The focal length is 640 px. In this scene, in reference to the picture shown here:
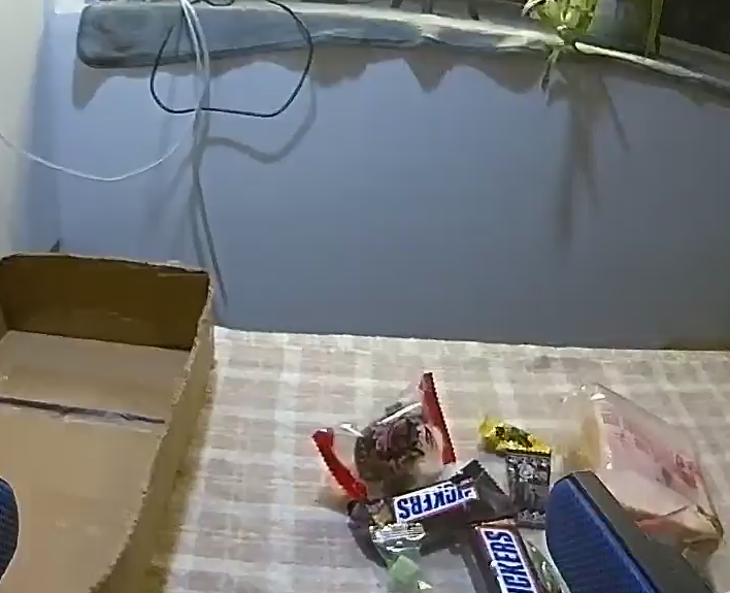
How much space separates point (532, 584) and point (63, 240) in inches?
30.38

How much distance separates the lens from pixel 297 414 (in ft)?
1.255

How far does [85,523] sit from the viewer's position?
0.921 ft

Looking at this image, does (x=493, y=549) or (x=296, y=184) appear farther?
(x=296, y=184)

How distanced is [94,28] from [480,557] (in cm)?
70.9

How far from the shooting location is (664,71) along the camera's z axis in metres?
0.772

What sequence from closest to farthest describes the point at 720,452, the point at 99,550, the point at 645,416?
the point at 99,550 → the point at 645,416 → the point at 720,452

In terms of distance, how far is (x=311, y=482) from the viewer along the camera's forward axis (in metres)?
0.337

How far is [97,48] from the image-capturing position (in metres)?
0.686

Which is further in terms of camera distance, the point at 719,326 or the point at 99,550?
the point at 719,326

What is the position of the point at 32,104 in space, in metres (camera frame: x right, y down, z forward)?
(-0.393, -0.233, 0.661)

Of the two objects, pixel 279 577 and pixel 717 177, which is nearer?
pixel 279 577

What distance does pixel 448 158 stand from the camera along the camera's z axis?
811mm

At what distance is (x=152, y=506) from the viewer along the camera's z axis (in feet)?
0.809

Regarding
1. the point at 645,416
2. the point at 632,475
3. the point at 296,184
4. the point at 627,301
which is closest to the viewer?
the point at 632,475

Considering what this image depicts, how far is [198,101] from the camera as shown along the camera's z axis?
745 millimetres

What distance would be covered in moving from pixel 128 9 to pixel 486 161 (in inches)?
19.40

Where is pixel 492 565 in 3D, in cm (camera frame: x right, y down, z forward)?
(6.3, 12.6, 27.8)

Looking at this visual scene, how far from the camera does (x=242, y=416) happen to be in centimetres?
37.5

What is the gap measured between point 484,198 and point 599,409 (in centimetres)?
53.1

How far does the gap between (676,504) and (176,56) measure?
0.698m

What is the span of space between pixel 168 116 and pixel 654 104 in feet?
2.150

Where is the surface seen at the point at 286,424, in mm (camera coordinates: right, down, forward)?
(-46, 77, 373)
